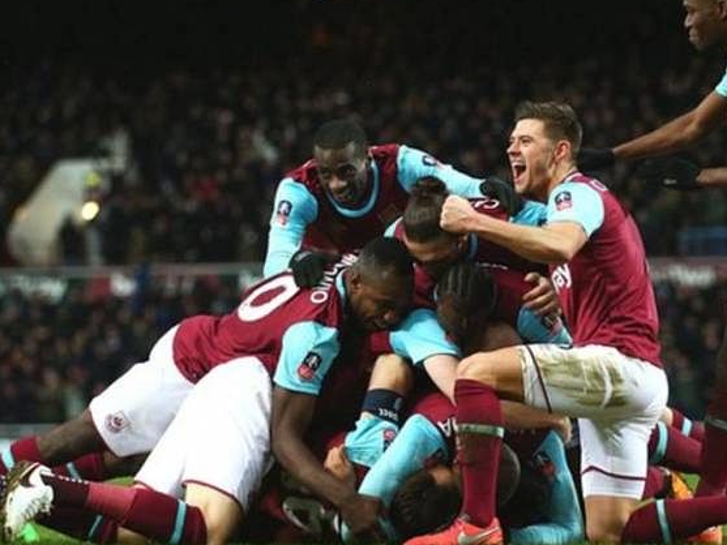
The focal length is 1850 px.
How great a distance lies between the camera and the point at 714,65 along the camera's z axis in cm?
2505

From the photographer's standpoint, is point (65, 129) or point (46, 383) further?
point (65, 129)

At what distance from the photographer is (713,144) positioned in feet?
72.4

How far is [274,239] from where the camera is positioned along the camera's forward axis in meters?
9.40

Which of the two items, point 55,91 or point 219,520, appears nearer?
point 219,520

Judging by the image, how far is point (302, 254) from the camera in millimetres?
8350

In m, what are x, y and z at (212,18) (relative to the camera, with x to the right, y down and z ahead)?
(-2.52, -4.22, 30.90)

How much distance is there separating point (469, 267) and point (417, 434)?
729 millimetres

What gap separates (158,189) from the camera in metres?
25.1

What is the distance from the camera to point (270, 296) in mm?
8360

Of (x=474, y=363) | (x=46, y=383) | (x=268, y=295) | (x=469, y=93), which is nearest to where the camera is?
(x=474, y=363)

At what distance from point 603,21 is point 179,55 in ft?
23.3

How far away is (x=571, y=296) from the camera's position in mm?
7490

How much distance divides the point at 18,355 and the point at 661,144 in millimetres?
14997

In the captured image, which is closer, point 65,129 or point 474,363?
point 474,363

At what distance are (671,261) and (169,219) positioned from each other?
657 centimetres

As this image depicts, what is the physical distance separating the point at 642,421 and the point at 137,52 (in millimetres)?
24070

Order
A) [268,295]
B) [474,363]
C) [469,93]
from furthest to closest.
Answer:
[469,93]
[268,295]
[474,363]

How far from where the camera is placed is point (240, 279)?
2208cm

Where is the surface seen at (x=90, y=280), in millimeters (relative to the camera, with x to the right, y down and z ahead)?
(-3367, 105, 22952)

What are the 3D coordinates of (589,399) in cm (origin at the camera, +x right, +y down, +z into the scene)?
(87, 49, 709)

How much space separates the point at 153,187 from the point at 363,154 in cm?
1637

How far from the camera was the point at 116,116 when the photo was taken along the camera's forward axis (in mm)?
28087
